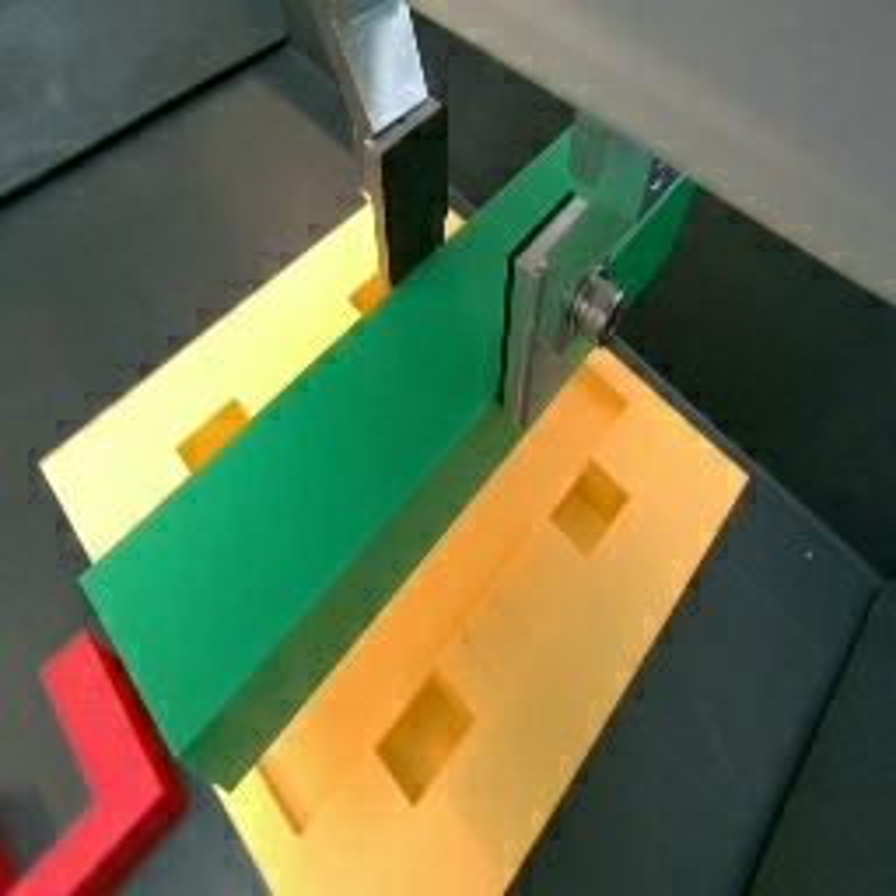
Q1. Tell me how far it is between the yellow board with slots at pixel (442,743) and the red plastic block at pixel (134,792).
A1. 12.2 cm.

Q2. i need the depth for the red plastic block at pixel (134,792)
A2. 21.2 cm.

